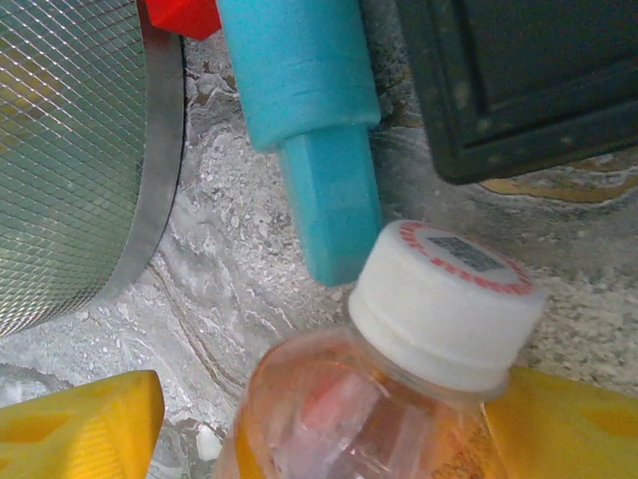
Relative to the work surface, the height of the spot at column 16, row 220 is 5.4 cm.
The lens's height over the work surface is 9.7 cm.
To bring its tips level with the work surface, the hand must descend 2.6 cm.
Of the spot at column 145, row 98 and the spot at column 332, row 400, the spot at column 145, row 98 is lower.
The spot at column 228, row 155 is 0.0 cm above the work surface.
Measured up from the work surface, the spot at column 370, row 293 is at 3.9 cm.
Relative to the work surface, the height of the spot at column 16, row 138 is 5.4 cm.
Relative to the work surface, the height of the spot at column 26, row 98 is 5.2 cm.
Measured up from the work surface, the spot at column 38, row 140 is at 4.9 cm.
